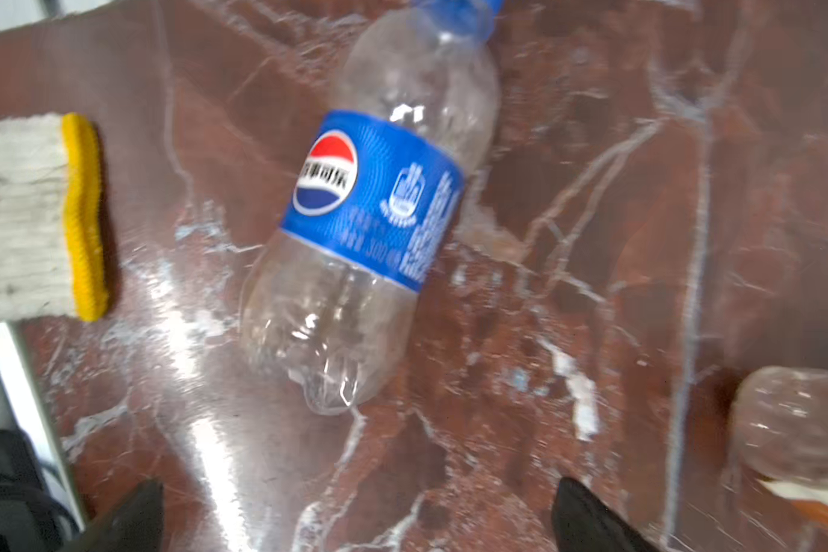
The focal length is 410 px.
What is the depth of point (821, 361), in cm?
21.6
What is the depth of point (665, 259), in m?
0.202
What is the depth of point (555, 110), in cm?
19.1
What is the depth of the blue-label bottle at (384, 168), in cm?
15.7
